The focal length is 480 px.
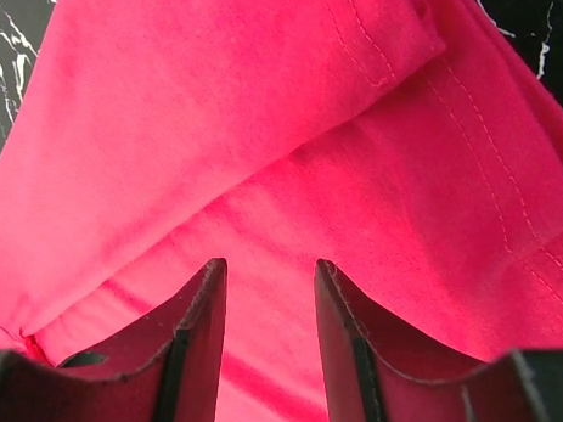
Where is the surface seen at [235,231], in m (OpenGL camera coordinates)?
(-0.020, -0.009, -0.202)

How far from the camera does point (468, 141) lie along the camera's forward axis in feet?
0.426

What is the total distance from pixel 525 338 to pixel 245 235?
0.357 feet

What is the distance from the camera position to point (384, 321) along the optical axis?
0.095m

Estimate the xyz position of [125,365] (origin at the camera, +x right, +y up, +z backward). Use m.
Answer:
(-0.023, -0.023, -0.071)

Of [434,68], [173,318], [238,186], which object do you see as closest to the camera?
[173,318]

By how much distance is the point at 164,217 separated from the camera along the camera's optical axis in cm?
21.7

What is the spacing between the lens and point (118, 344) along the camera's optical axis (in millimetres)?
83

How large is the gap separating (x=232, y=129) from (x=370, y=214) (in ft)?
0.190

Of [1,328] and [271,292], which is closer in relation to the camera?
[271,292]

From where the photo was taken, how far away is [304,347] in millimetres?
208

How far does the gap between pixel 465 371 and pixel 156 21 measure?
0.157 m

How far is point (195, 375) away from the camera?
91 millimetres

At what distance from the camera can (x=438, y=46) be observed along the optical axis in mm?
116

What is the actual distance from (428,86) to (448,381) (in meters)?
0.105

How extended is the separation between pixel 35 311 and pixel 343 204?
0.916 ft

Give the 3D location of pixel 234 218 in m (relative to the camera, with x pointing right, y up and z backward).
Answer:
(-0.020, -0.003, -0.199)

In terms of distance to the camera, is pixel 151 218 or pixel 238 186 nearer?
pixel 238 186

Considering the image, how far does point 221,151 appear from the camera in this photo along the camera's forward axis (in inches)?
7.14

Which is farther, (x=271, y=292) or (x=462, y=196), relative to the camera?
(x=271, y=292)

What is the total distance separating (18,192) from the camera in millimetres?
278

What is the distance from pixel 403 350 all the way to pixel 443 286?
0.278ft

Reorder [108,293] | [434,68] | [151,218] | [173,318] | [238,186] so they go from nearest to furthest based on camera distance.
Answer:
1. [173,318]
2. [434,68]
3. [238,186]
4. [151,218]
5. [108,293]
